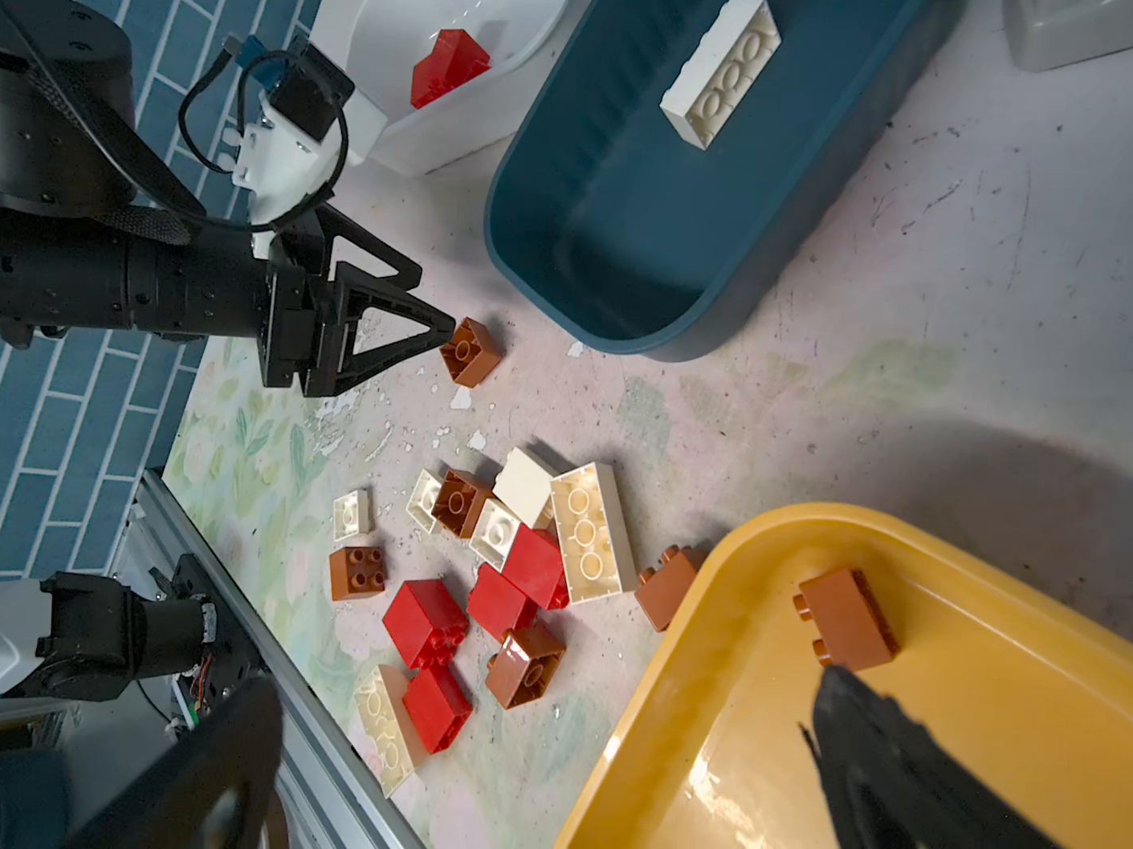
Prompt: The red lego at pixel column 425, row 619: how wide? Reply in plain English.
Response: A grasp on the red lego at pixel column 425, row 619 requires a jaw opening of about 0.044 m.

